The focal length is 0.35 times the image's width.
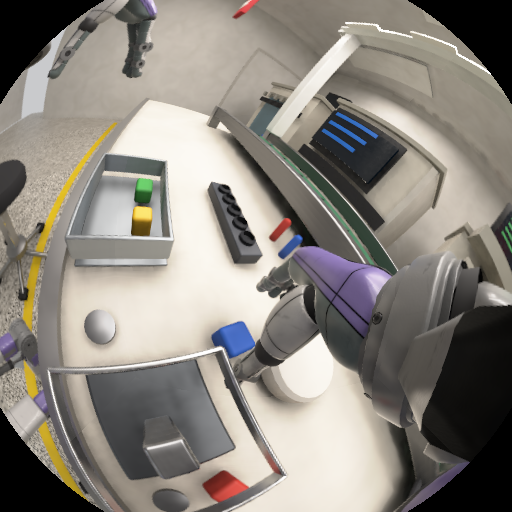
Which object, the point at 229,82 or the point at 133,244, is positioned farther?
the point at 229,82

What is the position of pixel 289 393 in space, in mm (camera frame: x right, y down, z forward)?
(41, 166, 170)

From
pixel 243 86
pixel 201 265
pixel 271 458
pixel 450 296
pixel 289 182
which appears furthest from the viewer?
pixel 243 86

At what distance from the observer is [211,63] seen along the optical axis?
1.821 metres

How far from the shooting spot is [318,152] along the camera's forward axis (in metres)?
1.592

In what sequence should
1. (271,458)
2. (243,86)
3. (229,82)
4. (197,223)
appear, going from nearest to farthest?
(271,458) < (197,223) < (229,82) < (243,86)

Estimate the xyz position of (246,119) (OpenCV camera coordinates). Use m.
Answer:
(-0.211, -3.027, 3.171)

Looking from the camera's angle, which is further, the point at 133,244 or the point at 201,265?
the point at 201,265

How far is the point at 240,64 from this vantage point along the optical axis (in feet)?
6.544

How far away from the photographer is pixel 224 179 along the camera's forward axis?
49.4 cm

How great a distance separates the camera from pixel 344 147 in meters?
1.234

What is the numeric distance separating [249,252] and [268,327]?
21.8 cm

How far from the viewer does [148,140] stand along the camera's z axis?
0.421 m

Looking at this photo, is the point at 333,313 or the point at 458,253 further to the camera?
the point at 458,253

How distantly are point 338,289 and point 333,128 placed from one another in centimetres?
185.9

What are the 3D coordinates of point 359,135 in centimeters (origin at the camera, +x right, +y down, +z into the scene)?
(88.2, -102.6, 110.5)

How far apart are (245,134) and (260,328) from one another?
2.134 feet

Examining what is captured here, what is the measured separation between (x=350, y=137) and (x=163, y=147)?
1.505 metres

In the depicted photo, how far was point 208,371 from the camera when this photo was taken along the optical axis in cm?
17.8

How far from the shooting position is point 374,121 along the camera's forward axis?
1.061 metres

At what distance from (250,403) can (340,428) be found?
0.201 metres

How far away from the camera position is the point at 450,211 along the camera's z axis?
1400mm

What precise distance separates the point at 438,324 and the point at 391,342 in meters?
0.013
